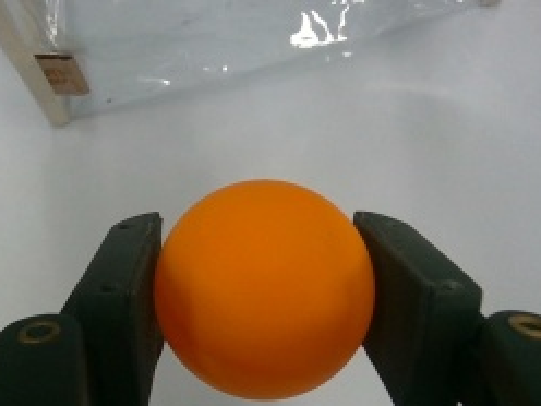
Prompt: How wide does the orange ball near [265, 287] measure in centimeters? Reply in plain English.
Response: I'd say 4.2 cm.

